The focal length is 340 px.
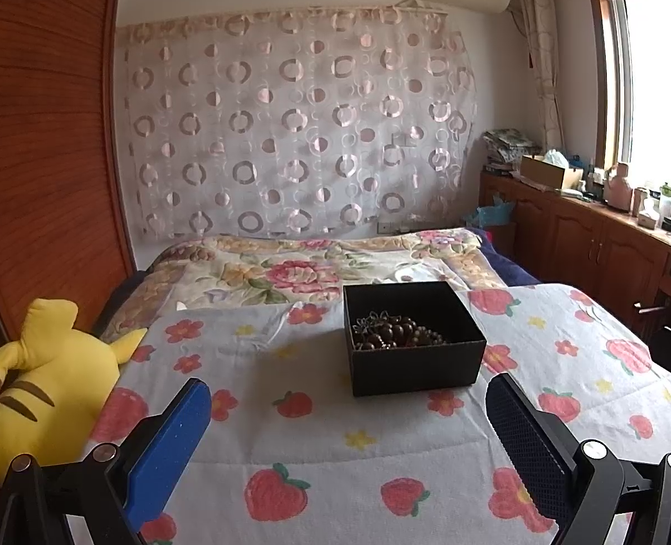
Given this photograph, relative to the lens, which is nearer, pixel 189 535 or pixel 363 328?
pixel 189 535

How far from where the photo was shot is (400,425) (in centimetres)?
27.7

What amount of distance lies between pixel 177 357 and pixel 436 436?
297 millimetres

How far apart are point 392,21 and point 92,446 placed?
2370 millimetres

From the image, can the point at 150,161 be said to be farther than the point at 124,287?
Yes

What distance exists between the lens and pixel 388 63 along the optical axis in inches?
72.40

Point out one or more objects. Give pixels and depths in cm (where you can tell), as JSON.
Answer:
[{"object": "floral quilt", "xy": [316, 265], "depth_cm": 128.3}, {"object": "wooden wardrobe", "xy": [27, 137]}, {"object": "black open box", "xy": [413, 358], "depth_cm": 29.3}, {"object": "yellow plush toy", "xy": [43, 383]}]

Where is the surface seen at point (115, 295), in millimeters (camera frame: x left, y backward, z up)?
(773, -1021, -73)

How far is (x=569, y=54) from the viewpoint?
1474 millimetres

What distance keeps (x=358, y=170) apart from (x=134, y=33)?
1796 millimetres

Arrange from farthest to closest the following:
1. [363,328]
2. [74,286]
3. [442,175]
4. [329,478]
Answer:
1. [442,175]
2. [74,286]
3. [363,328]
4. [329,478]

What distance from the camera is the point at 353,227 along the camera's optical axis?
2.253 meters

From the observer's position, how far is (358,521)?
0.633 ft

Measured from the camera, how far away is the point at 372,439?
0.864 ft

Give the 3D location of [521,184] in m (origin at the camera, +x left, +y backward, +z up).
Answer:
(-1.095, -1.776, 0.530)

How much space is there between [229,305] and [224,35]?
1709mm

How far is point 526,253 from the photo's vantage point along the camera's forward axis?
178.7 cm

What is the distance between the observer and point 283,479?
0.229m
